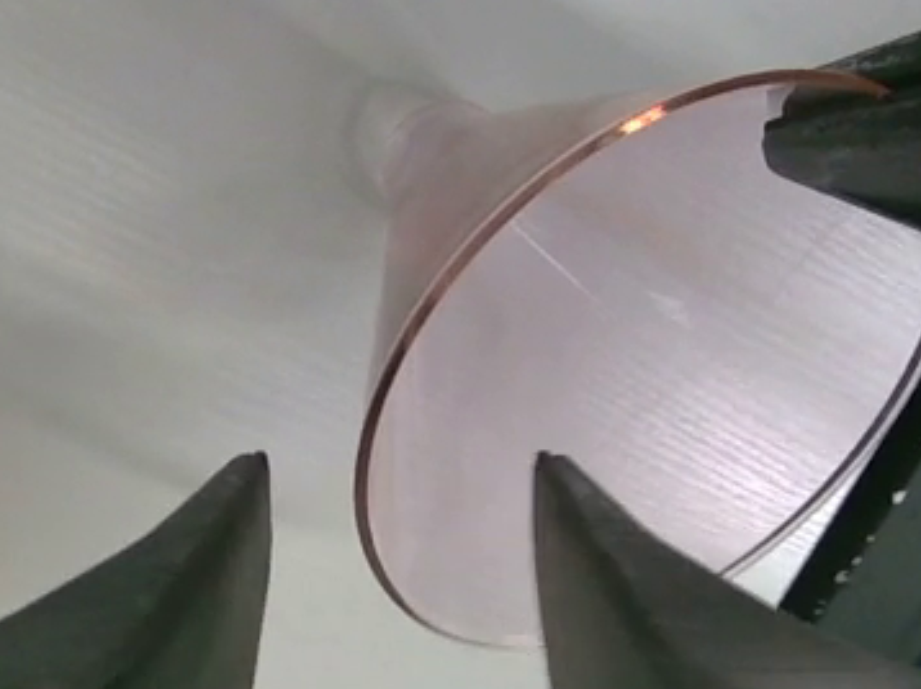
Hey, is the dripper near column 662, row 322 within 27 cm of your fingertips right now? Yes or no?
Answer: Yes.
